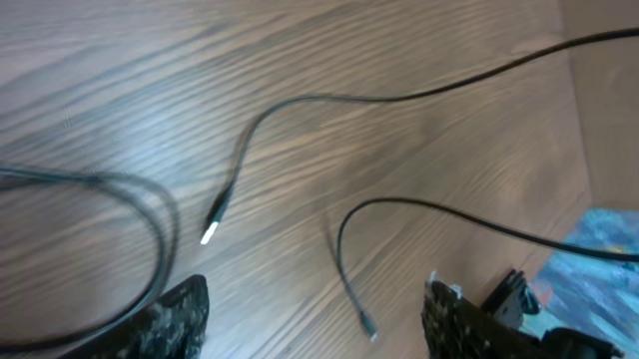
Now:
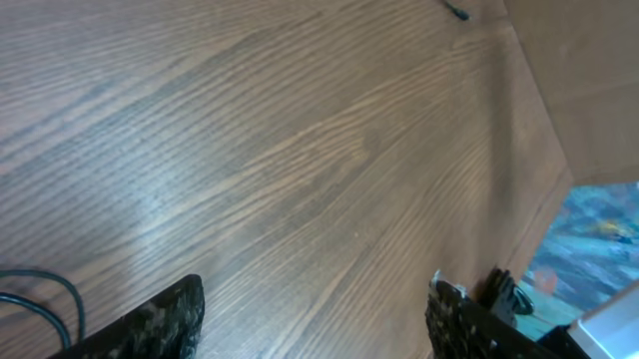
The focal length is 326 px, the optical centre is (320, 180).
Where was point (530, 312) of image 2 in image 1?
[536, 313]
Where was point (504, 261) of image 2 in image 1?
[519, 263]
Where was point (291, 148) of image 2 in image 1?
[361, 117]
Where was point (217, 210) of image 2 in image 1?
[293, 162]
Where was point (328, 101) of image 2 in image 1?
[398, 81]
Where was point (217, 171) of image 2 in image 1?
[298, 125]
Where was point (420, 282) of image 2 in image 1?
[447, 265]
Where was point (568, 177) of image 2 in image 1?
[588, 197]
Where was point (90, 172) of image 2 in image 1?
[197, 103]
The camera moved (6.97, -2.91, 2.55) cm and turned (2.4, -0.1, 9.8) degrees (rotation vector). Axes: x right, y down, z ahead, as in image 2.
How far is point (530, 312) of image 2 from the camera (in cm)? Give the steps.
In image 1: (536, 313)
Lens distortion: small
Without the rotation = (536, 313) rotated by (-2.4, 0.1, -9.8) degrees = (561, 290)
Shift in x = 561 − 530 = 31 px
Pixels from centre = 561 − 320 = 241 px
Depth = (focal length × move right − pixels from centre × move ahead) / shift = (326 × 6.97 − 241 × 2.55) / 31 = (2272.22 − 614.55) / 31 = 1657.67 / 31 = 53.5 cm
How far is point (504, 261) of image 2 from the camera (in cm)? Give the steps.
In image 1: (519, 263)
Lens distortion: small
Without the rotation = (519, 263) rotated by (-2.4, 0.1, -9.8) degrees = (534, 242)
Shift in x = 534 − 504 = 30 px
Pixels from centre = 534 − 320 = 214 px
Depth = (focal length × move right − pixels from centre × move ahead) / shift = (326 × 6.97 − 214 × 2.55) / 30 = (2272.22 − 545.7) / 30 = 1726.52 / 30 = 57.6 cm
